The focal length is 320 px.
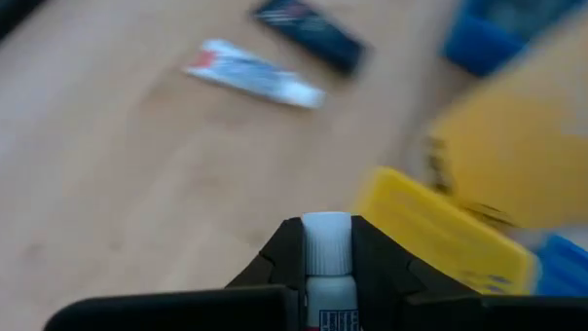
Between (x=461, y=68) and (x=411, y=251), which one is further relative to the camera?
(x=461, y=68)

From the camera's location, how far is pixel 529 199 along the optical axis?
6.20 inches

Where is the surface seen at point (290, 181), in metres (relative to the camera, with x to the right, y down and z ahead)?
(-0.003, 0.012, 0.243)

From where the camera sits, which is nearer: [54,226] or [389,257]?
[389,257]

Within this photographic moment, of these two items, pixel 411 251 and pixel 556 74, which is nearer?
pixel 556 74

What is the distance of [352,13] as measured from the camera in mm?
291

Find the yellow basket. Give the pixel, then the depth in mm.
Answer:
[442,233], 214 mm

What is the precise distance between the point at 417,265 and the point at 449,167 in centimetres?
15.3

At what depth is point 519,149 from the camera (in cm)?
14.8

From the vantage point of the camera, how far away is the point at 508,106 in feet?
0.498

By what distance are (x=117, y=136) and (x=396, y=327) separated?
0.239 metres

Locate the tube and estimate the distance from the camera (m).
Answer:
(327,287), 0.085 m

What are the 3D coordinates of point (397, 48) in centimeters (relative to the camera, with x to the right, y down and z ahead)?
(9.4, -10.6, 28.6)

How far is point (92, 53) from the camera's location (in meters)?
0.253

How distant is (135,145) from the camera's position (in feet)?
0.779

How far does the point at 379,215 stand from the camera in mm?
236

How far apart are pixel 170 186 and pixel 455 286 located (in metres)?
0.211

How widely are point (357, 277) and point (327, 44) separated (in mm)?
209

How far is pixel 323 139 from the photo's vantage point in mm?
255
